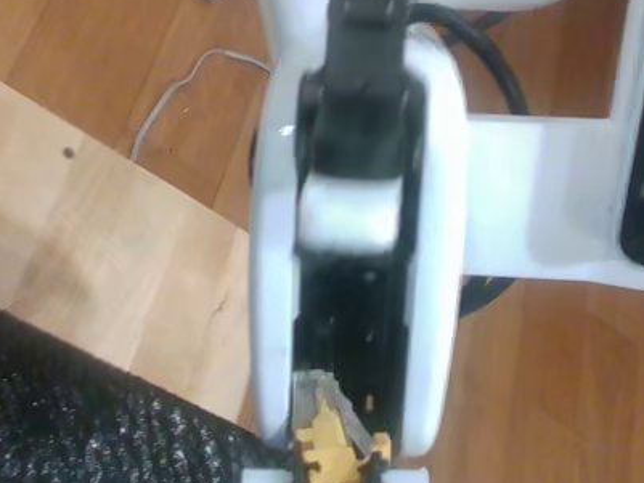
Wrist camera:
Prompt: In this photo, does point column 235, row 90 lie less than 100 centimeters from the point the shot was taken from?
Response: no

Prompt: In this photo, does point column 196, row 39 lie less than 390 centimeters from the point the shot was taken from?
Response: yes

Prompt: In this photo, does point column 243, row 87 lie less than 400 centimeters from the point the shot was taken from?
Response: yes

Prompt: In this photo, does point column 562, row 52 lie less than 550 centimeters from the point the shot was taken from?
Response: yes

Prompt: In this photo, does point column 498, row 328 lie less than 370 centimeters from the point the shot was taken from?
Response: yes

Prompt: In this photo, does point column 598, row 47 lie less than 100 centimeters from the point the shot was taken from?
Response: no

